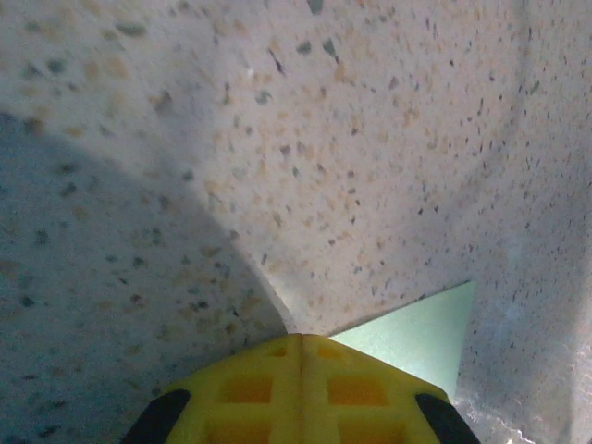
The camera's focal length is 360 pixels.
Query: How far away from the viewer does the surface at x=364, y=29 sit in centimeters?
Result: 8.3 centimetres.
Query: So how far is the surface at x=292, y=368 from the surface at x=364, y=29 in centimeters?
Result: 7.7 centimetres.
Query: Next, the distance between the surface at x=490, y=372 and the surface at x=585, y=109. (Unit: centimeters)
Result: 13.6 centimetres.
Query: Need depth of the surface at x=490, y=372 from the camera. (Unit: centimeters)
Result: 17.9 centimetres.
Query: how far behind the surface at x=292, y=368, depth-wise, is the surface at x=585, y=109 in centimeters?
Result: 10.0 centimetres.
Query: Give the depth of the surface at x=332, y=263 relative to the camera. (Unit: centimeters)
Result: 9.4 centimetres.
